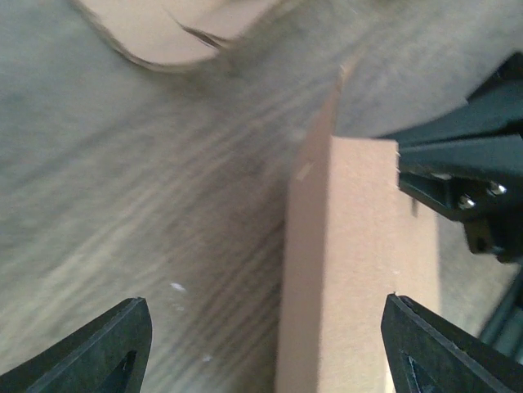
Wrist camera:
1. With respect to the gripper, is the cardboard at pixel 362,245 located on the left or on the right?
Right.
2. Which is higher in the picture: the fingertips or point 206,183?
Point 206,183.
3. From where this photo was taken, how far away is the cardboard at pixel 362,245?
13.9 cm.
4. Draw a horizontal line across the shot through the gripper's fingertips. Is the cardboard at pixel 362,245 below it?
No.
